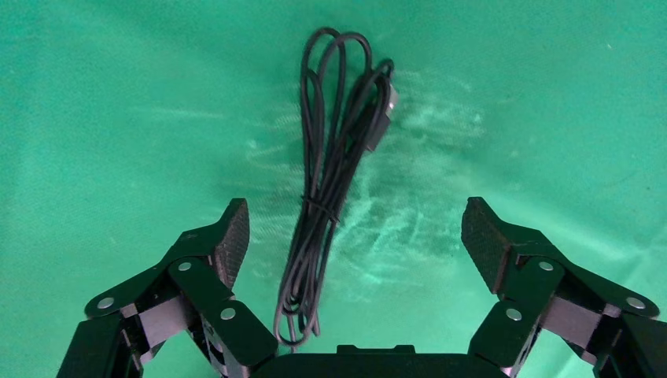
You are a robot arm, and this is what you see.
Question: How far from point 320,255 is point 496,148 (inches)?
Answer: About 4.1in, straight-line.

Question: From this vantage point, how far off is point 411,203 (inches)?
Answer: Close to 6.9in.

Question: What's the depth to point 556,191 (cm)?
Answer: Close to 18.1cm.

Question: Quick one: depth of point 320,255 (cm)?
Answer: 17.8cm, roughly.

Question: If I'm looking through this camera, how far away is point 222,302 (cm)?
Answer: The depth is 8.5cm.

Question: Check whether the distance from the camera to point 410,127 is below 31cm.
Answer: Yes.

